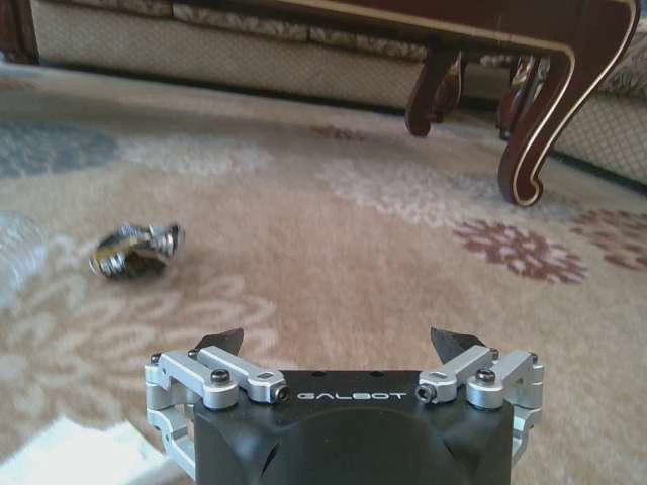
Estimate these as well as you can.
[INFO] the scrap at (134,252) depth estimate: 39.0 cm
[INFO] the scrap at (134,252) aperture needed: 8.6 cm
